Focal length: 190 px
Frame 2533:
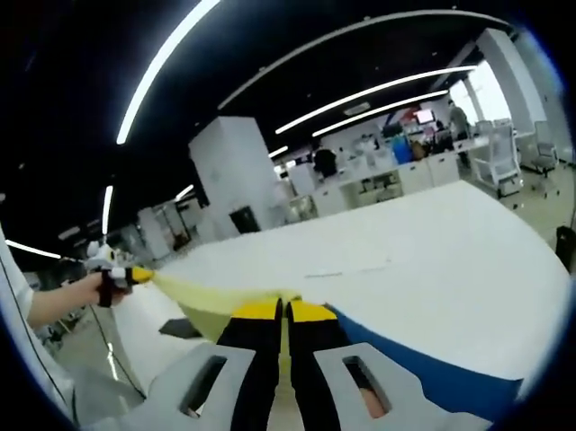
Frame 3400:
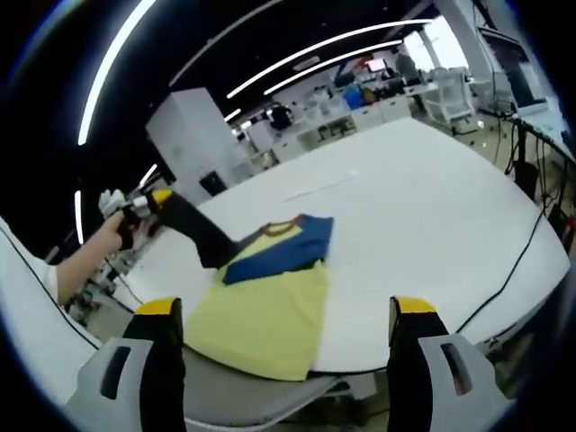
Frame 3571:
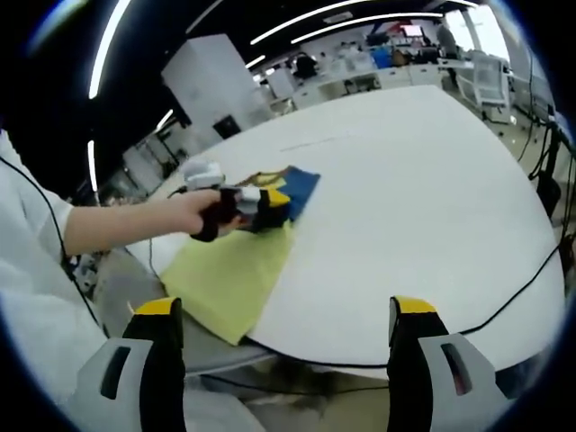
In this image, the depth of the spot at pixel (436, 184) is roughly 0.25 m.
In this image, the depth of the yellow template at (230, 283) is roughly 0.32 m.
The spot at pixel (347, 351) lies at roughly 0.16 m from the camera.
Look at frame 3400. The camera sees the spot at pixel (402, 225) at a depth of 0.34 m.
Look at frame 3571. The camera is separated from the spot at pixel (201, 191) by 0.29 m.
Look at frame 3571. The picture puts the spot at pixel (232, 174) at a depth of 0.74 m.
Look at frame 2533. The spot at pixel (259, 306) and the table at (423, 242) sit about 0.54 m from each other.
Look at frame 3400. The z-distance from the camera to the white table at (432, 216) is 0.30 m.
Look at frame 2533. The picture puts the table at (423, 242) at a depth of 0.44 m.
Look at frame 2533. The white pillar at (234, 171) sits 3.02 m from the camera.
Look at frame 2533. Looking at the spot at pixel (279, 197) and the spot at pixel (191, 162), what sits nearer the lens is the spot at pixel (279, 197).
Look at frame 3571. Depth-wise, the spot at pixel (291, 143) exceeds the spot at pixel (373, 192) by 0.37 m.
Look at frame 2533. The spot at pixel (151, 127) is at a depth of 2.44 m.
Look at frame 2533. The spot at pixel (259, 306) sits 0.09 m from the camera.
